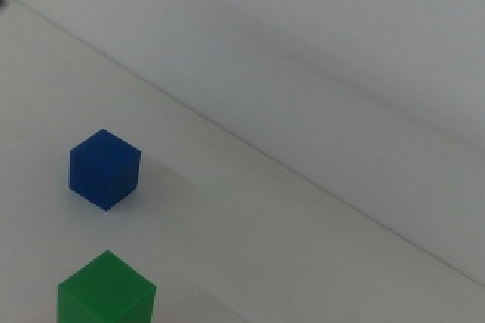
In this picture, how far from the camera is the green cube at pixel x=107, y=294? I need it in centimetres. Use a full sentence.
The z-distance from the camera to the green cube at pixel x=107, y=294 is 46.7 centimetres.
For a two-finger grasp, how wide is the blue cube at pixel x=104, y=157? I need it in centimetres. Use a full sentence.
The physical width of the blue cube at pixel x=104, y=157 comes out to 7.4 centimetres.
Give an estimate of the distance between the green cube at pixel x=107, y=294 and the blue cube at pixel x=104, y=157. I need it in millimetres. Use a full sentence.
The green cube at pixel x=107, y=294 and the blue cube at pixel x=104, y=157 sit about 207 millimetres from each other.
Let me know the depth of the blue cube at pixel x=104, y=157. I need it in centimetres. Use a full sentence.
The range from the camera to the blue cube at pixel x=104, y=157 is 64.2 centimetres.
